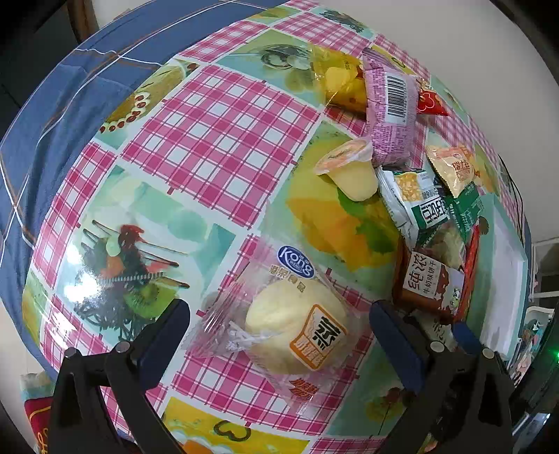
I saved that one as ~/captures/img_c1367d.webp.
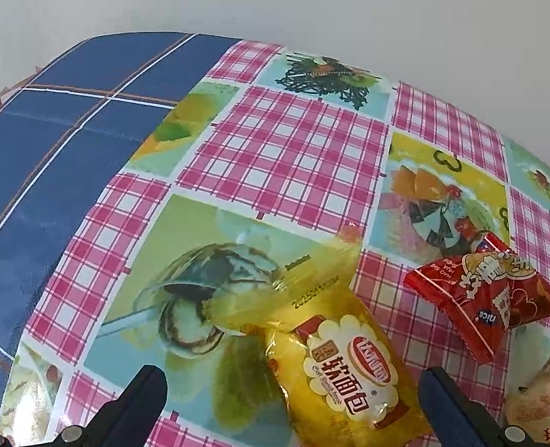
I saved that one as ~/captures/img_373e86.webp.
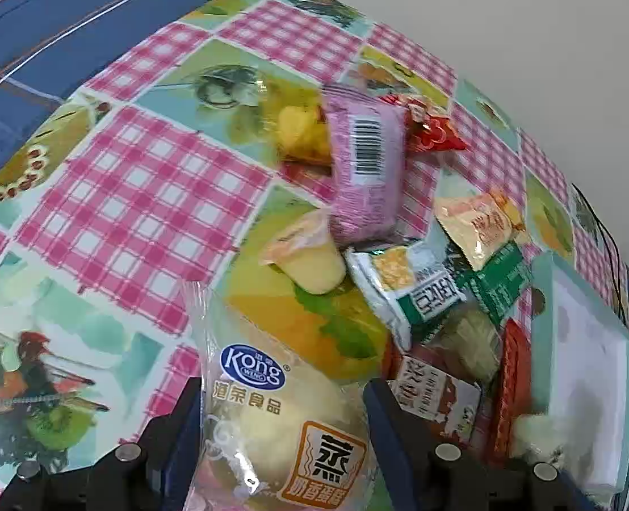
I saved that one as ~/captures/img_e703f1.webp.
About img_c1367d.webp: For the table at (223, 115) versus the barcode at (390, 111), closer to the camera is the barcode.
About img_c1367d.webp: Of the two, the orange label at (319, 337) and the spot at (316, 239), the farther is the spot at (316, 239).
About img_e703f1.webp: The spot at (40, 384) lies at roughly 13 cm from the camera.
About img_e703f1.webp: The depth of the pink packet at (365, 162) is 19 cm.
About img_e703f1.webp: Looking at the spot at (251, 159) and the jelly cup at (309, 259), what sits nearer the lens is the jelly cup at (309, 259).
